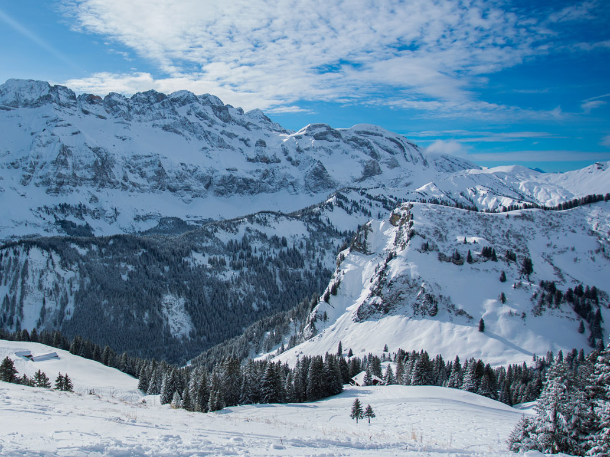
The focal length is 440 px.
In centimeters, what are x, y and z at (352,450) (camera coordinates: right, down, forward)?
(130, 793, 1673)

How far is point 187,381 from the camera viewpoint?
4761 cm

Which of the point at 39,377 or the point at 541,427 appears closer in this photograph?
the point at 541,427

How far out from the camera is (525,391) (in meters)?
71.2

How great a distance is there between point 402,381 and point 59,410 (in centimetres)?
6099

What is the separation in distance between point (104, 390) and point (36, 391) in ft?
88.1

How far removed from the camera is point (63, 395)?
23.4 meters

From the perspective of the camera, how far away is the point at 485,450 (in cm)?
2036

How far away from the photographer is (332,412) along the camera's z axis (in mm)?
39025

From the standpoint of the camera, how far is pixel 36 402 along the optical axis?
18242 millimetres

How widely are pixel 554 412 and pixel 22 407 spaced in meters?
21.4

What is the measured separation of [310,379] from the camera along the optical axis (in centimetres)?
5004

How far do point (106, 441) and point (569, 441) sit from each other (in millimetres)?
16861

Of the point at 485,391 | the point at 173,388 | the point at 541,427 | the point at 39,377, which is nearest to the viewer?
the point at 541,427

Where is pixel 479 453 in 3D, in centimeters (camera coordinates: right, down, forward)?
(589, 830, 1857)

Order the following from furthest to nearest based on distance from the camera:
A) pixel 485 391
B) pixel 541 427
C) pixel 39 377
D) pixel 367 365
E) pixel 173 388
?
pixel 367 365, pixel 485 391, pixel 173 388, pixel 39 377, pixel 541 427

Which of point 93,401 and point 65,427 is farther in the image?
point 93,401

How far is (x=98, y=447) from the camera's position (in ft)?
37.0

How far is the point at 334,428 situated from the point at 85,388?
3206 centimetres

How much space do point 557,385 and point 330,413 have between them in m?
21.6

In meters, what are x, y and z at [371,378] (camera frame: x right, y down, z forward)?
(8.07, 22.01, 68.78)

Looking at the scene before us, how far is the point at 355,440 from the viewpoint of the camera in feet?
66.6

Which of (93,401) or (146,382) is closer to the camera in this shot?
(93,401)
